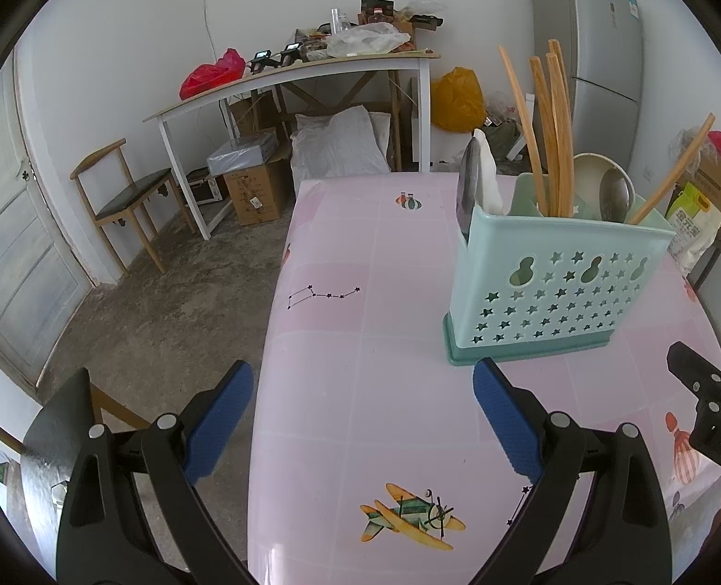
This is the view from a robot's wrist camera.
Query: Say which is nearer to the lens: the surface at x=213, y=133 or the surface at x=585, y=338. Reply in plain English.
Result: The surface at x=585, y=338.
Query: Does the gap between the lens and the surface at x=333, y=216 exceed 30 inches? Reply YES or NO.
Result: NO
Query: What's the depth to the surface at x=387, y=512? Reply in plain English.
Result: That's 6 inches.
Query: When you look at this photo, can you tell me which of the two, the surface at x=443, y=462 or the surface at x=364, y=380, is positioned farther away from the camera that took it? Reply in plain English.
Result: The more distant is the surface at x=364, y=380.
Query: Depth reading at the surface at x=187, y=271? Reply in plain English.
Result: Somewhere near 46 inches.
